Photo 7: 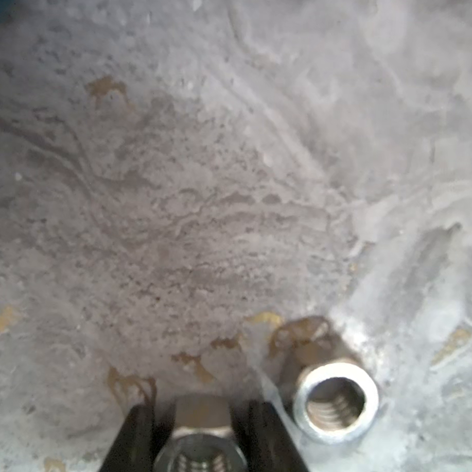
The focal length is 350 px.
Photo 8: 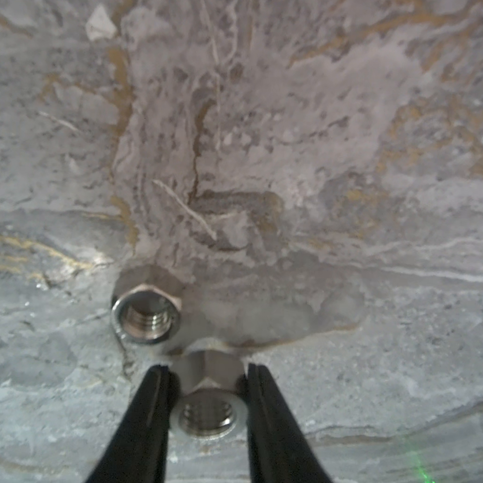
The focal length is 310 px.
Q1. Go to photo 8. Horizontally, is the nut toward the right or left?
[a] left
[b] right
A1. [a] left

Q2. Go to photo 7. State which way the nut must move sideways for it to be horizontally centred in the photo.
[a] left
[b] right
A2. [a] left

